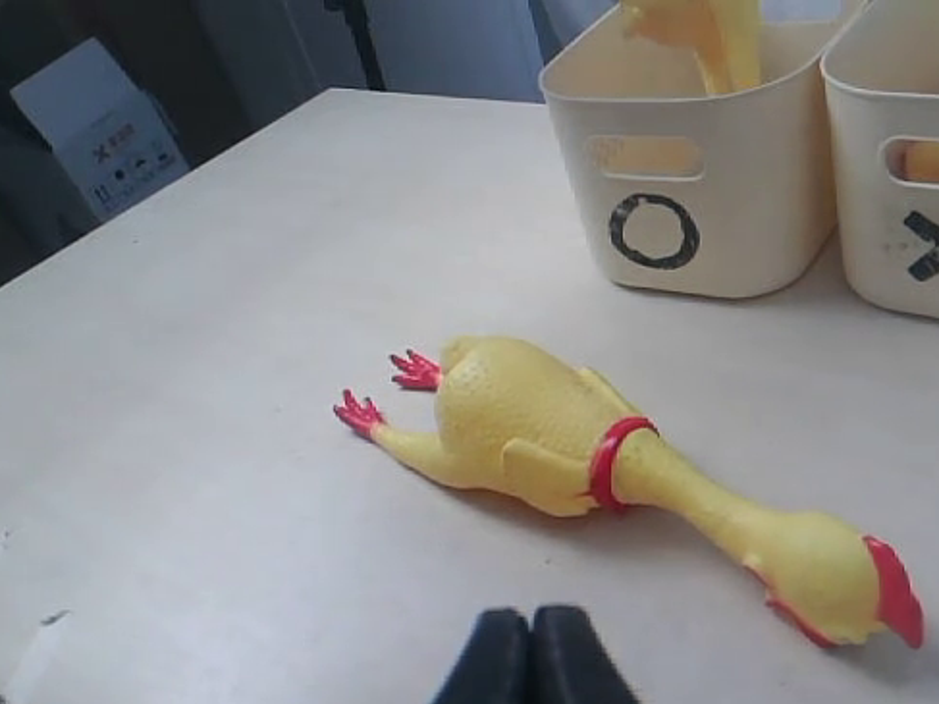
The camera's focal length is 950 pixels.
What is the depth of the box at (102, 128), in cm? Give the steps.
True size ≈ 19.9 cm
Opposite edges: (58, 159), (148, 96)
Size in the image = √((148 − 58)² + (159 − 96)²) = 110 px
Depth = focal length × true size ÷ size in the image = 950 × 19.9 ÷ 110 = 171.9 cm
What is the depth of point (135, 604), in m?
0.540
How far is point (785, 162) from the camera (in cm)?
55.0
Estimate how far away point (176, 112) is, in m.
1.821
